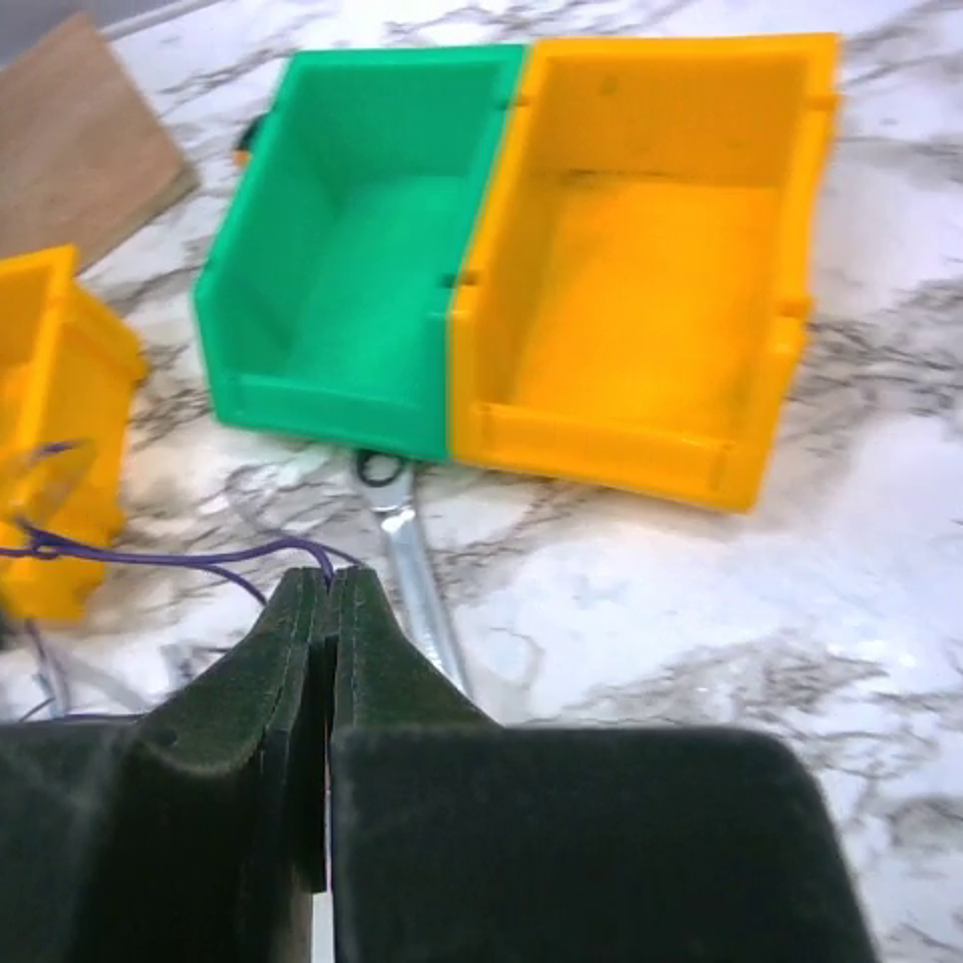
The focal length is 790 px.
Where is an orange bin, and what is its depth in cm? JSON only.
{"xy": [630, 309], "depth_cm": 36.3}
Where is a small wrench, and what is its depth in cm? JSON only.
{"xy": [386, 476], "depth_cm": 37.1}
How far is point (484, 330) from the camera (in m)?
0.312
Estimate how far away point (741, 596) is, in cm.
30.9
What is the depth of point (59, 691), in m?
0.392
